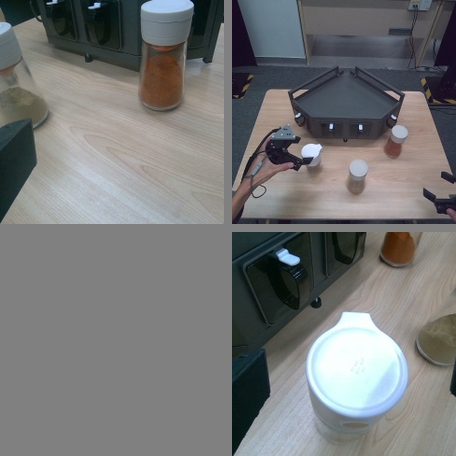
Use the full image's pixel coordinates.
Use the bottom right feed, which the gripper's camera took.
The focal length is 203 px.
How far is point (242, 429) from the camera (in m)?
0.07
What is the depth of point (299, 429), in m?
0.25
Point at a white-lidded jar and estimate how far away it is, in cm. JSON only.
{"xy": [355, 381], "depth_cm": 12.9}
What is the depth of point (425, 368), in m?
0.30
